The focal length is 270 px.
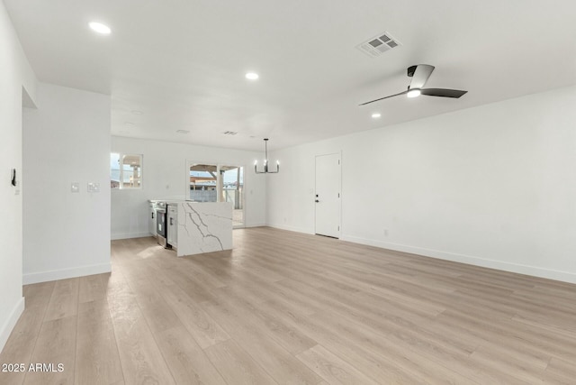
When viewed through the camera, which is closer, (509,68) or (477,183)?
(509,68)

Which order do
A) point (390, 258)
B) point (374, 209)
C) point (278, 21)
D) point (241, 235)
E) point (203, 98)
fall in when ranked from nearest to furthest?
point (278, 21) → point (203, 98) → point (390, 258) → point (374, 209) → point (241, 235)

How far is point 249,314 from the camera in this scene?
2598mm

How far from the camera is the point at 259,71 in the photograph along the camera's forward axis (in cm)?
317

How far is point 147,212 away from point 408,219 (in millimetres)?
6378

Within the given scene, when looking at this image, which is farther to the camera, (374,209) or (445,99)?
(374,209)

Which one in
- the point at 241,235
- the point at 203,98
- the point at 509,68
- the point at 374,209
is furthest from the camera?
the point at 241,235

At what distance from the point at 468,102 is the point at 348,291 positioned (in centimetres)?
352

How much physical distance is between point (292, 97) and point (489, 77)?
2538 mm

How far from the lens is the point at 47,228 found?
137 inches

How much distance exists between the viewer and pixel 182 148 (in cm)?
767

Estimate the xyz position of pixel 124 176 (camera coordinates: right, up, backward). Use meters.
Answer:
(-4.23, 0.42, -6.94)

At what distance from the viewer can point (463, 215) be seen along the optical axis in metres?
4.60

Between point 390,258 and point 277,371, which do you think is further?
point 390,258

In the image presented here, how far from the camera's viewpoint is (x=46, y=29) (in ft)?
7.72

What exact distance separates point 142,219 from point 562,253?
8298 millimetres

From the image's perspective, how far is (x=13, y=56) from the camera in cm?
232

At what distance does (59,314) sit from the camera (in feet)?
8.50

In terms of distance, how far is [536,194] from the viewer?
153 inches

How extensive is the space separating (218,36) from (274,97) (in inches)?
64.4

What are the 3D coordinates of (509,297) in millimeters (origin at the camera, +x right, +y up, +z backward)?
(2545, -1208, -3074)

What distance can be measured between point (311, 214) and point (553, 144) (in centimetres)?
506

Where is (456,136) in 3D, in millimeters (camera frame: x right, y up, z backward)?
(2952, 976, -4688)
